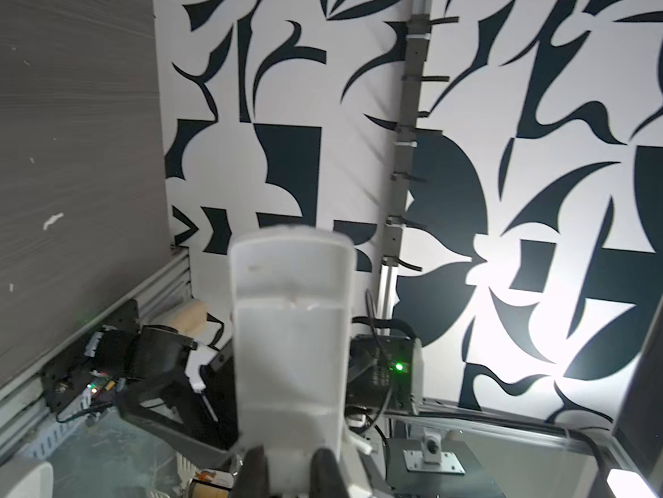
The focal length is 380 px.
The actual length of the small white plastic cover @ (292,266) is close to 0.062 meters.
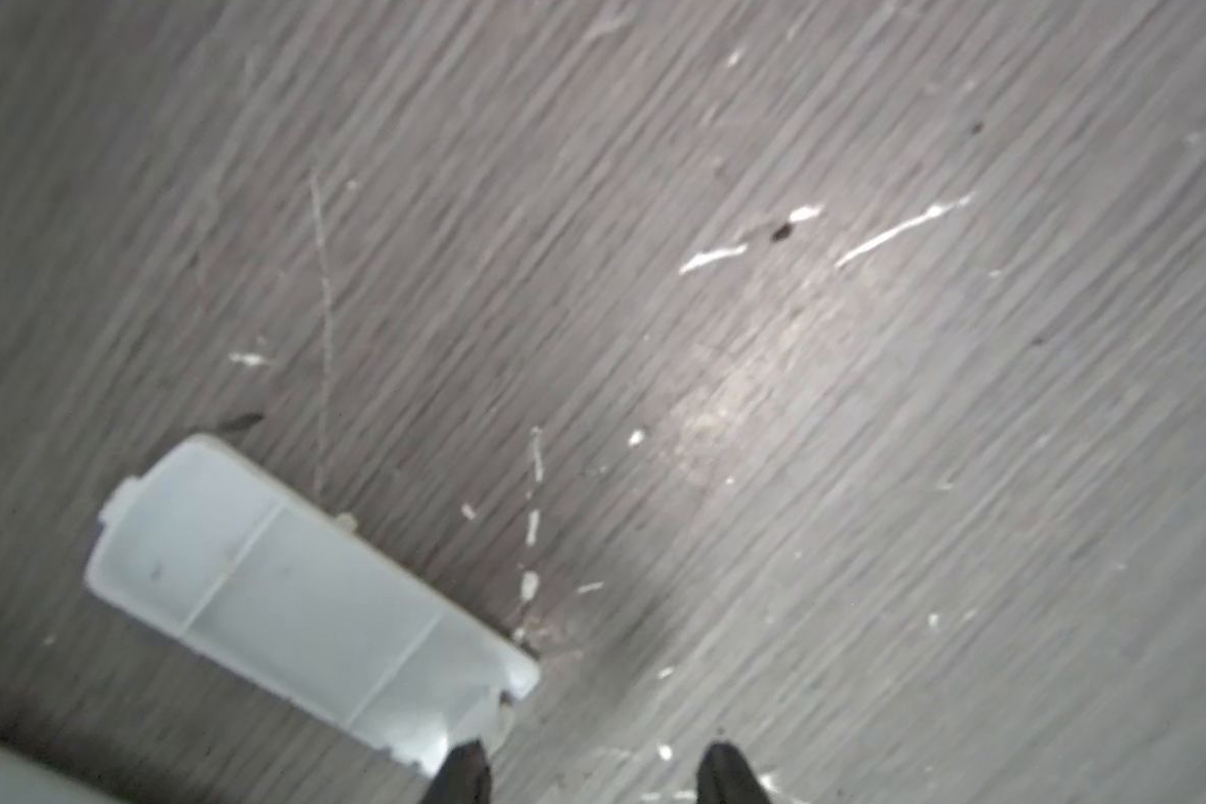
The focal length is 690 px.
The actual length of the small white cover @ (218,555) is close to 0.065 meters.
